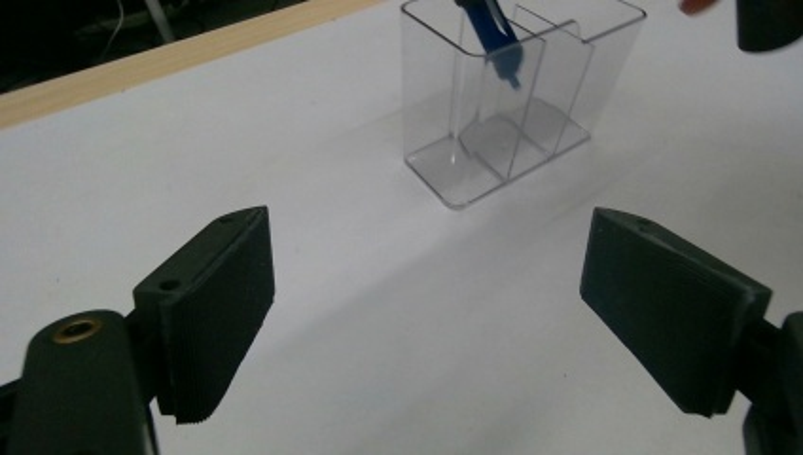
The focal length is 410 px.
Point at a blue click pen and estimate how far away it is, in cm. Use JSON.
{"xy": [489, 21], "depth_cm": 18.7}
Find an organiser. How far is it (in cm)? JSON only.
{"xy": [491, 126], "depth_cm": 21.5}
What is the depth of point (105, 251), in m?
0.239
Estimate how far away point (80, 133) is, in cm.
30.2
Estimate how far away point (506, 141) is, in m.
0.231
